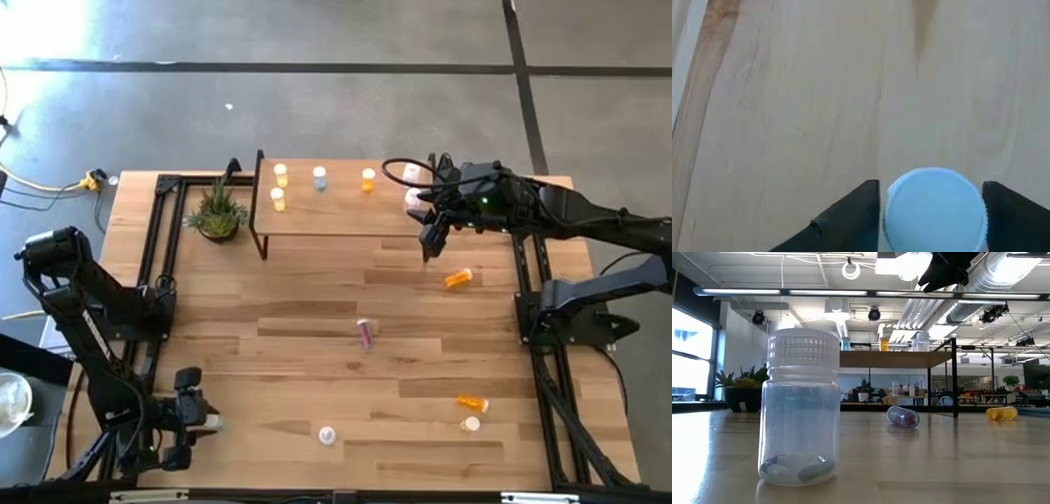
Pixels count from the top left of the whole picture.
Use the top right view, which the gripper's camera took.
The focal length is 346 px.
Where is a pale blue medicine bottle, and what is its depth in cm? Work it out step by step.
Location: (935, 221)
Endpoints: (883, 221), (987, 221)
Size in pixels = 987 - 883 = 104 px
Physical size ~ 2.6 cm
Depth = focal length * physical size / size in pixels = 346 * 2.6 / 104 = 8.7 cm
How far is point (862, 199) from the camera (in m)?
0.089
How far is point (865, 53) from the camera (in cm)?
17.6
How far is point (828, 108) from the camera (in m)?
0.165
